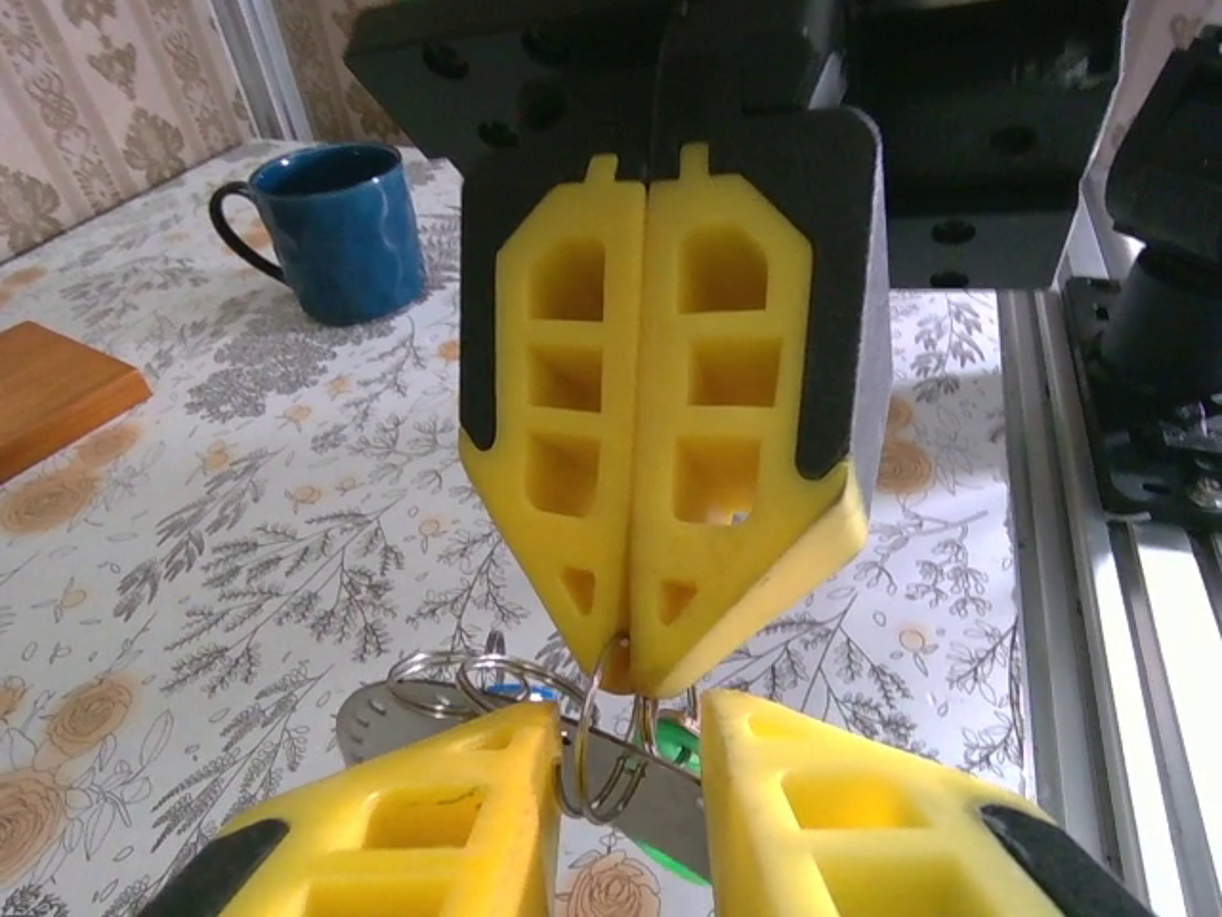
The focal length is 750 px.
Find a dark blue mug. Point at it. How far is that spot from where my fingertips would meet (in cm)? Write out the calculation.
Where the fingertips would meet: pixel (631, 732), depth: about 9.4 cm
Dark blue mug: pixel (333, 201), depth: about 40.4 cm
Ahead = object depth - fingertip depth = 40.4 - 9.4 = 31.0 cm
Right of the fingertips: about -15.7 cm
Down from the fingertips: about -17.5 cm
Total distance = sqrt(ahead^2 + right^2 + down^2) = sqrt(31.0^2 + (-15.7)^2 + (-17.5)^2) = 38.9 cm
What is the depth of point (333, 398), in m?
0.406
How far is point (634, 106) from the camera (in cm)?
9.4
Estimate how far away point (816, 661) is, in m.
0.267
